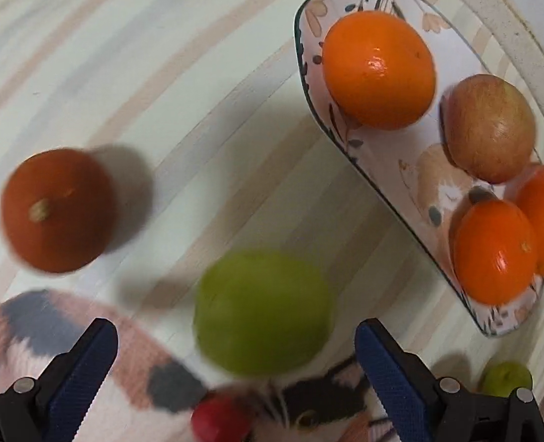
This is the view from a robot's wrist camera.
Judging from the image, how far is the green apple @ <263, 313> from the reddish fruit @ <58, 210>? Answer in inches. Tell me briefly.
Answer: ~3.2 inches
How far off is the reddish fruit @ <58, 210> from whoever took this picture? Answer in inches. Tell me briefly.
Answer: About 3.4 inches from the camera.
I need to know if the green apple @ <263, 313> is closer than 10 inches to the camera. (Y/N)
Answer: Y
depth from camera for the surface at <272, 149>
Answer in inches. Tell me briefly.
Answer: About 6.2 inches from the camera.
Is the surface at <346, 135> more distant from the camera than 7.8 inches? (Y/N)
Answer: N
